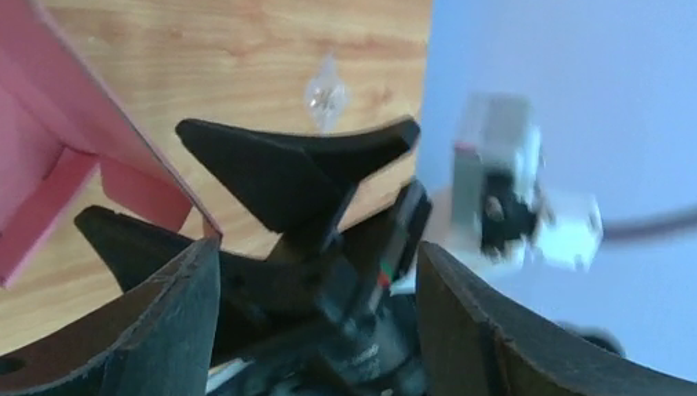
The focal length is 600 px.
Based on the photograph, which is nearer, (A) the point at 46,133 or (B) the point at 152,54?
(A) the point at 46,133

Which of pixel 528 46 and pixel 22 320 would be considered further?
pixel 528 46

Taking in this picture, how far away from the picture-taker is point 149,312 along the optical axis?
0.307ft

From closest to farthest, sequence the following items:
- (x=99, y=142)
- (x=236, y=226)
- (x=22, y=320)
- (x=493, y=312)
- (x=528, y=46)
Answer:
(x=493, y=312)
(x=99, y=142)
(x=22, y=320)
(x=236, y=226)
(x=528, y=46)

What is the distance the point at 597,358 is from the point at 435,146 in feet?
2.39

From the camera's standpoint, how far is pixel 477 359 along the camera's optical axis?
0.300 feet

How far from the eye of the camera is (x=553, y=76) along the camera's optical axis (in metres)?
0.71

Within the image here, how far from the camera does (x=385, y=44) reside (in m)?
0.62

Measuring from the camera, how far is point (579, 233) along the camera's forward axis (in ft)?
0.64

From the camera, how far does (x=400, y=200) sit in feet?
0.83

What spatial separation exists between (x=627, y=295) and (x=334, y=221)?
0.56 m

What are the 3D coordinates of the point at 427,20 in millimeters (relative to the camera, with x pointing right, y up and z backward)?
(93, 210, -701)

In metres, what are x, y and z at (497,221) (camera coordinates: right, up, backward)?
(0.049, -0.008, -0.200)

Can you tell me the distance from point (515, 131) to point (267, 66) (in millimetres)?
291

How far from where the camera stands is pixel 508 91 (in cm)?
73.6

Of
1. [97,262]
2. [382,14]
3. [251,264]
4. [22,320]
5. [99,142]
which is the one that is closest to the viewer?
[251,264]

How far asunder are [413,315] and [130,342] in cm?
18.6

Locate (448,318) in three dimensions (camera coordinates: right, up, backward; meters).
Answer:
(0.018, -0.022, -0.112)

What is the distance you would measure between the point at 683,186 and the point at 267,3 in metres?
0.50

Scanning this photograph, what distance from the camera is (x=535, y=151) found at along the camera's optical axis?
7.73 inches

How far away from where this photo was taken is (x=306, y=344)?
0.678ft

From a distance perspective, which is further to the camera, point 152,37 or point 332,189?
point 152,37

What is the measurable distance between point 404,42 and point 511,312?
589mm
